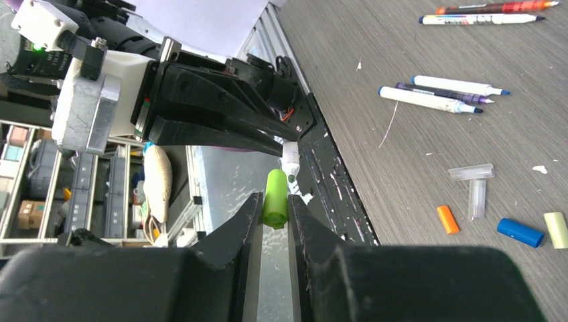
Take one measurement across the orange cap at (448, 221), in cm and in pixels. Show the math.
Real size: about 3.1 cm
Endpoints: (441, 206), (454, 233)
Apparent size = sqrt((454 - 441)^2 + (233 - 206)^2) = 30 px
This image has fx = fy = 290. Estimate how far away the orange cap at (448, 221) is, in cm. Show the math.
Depth = focal length * real size / apparent size = 290 * 3.1 / 30 = 30.0 cm
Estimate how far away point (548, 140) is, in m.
0.27
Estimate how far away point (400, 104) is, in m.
0.39
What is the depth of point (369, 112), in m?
0.43
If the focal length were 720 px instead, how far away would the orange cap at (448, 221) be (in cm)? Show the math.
Depth = focal length * real size / apparent size = 720 * 3.1 / 30 = 74.4 cm
